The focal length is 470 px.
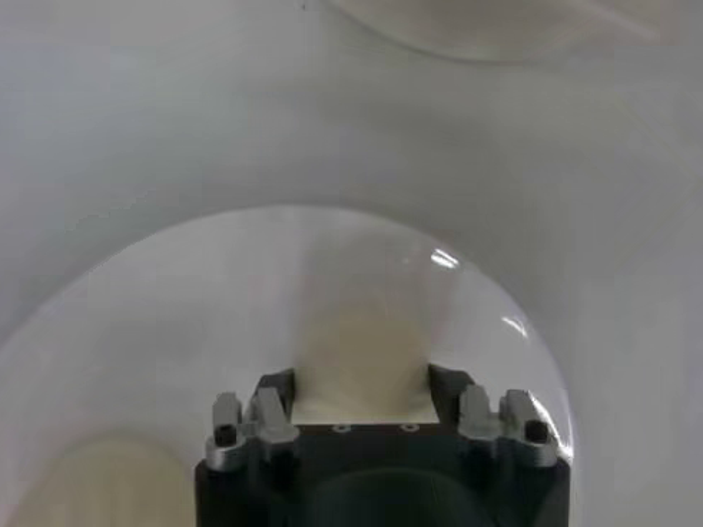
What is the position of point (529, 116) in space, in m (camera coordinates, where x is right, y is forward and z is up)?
(0.100, 0.270, 0.083)

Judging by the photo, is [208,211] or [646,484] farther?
[646,484]

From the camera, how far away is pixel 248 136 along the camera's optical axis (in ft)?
0.769

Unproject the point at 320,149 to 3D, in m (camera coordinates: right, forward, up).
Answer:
(-0.016, 0.243, 0.058)

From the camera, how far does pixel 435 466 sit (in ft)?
0.483

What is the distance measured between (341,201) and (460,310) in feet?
0.278

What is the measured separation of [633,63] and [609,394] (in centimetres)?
20.0

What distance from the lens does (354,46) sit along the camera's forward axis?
0.804ft

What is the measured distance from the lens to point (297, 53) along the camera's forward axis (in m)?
0.239

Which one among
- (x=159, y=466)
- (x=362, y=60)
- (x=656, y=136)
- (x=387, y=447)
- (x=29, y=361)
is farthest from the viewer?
(x=656, y=136)

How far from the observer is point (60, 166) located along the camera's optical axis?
214 mm

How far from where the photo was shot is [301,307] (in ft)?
0.763

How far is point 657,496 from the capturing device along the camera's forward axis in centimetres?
29.8

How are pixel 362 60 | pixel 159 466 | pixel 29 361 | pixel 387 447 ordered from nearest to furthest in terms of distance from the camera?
pixel 387 447 → pixel 29 361 → pixel 159 466 → pixel 362 60

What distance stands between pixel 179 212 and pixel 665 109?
0.291 m

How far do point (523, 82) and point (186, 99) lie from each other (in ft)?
0.599

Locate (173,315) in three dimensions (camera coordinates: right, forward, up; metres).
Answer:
(-0.083, 0.218, -0.024)

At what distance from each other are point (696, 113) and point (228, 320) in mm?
308

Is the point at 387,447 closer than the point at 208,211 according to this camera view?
Yes

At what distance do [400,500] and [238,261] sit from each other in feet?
0.429

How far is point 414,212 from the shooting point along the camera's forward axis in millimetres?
255

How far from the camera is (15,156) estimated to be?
0.210 meters

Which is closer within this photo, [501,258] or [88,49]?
[88,49]
